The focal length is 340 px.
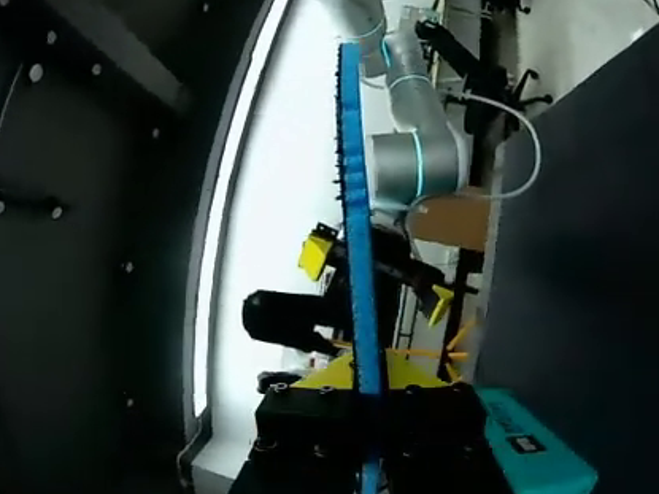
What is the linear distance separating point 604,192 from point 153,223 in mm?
3443

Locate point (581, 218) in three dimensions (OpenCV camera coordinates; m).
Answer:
(0.446, -0.045, 0.472)

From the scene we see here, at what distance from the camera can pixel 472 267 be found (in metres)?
3.09

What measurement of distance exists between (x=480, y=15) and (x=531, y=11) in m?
1.28

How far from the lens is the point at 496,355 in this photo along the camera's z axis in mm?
750

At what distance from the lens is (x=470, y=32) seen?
3142 mm

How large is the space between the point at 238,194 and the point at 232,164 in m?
0.43

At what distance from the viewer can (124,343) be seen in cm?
286.9

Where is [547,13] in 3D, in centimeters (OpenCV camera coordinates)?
(166.9, -185.4, 175.2)

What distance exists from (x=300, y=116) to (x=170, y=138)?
4.544 feet

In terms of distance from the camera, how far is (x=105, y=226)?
2463 mm

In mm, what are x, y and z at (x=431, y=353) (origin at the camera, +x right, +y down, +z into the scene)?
(741, 810, 2349)

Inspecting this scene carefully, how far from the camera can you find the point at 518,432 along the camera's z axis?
1.474ft

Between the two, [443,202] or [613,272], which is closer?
[613,272]

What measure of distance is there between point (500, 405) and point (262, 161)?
10.537 ft

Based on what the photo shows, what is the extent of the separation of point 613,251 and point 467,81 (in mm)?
1966

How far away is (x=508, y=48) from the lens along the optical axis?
258.8 cm

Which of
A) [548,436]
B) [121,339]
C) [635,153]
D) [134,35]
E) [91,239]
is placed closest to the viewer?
[635,153]

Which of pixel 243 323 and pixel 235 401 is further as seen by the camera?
pixel 235 401

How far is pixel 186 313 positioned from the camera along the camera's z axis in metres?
3.00

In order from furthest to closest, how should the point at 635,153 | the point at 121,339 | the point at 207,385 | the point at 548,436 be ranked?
1. the point at 207,385
2. the point at 121,339
3. the point at 548,436
4. the point at 635,153

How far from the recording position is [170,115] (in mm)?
2796
